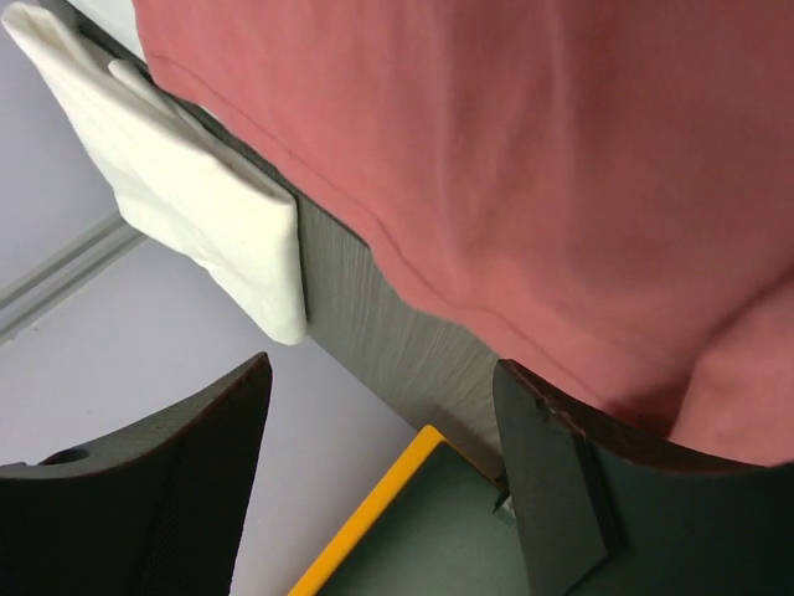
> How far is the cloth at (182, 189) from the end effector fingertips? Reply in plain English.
Roughly 23.1 centimeters.
